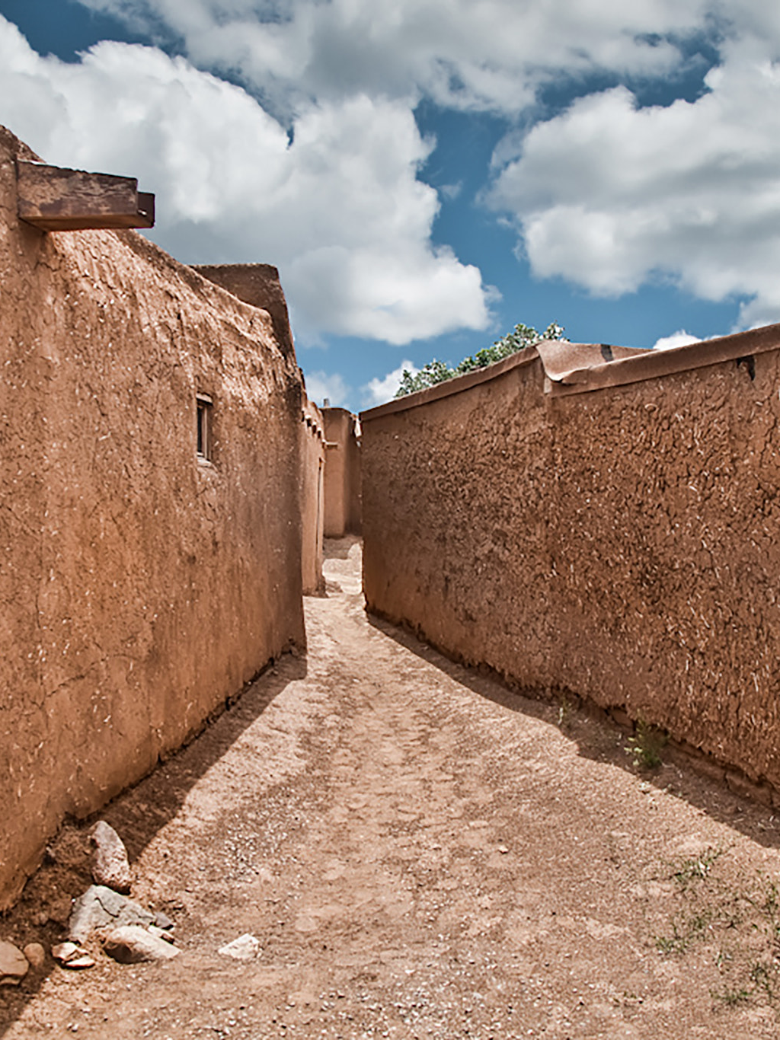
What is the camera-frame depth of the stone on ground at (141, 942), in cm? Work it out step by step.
Edge pixels: (106, 953), (175, 945)
Physical span across the line of sight ≈ 25.7 cm
Span in the image = √((175 − 106)² + (953 − 945)²) = 69 px
Focal length ≈ 950 px
Distance from the camera = focal length × physical span / span in the image = 950 × 25.7 / 69 = 353.8 cm
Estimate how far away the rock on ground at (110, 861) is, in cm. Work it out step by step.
Edge pixels: (103, 820), (114, 891)
Physical span across the line of sight ≈ 29.0 cm
Span in the image = √((114 − 103)² + (891 − 820)²) = 72 px
Distance from the camera = focal length × physical span / span in the image = 950 × 29.0 / 72 = 382.6 cm
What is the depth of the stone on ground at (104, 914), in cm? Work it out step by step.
Edge pixels: (66, 936), (152, 913)
Physical span across the line of sight ≈ 34.2 cm
Span in the image = √((152 − 66)² + (936 − 913)²) = 89 px
Distance from the camera = focal length × physical span / span in the image = 950 × 34.2 / 89 = 365.1 cm
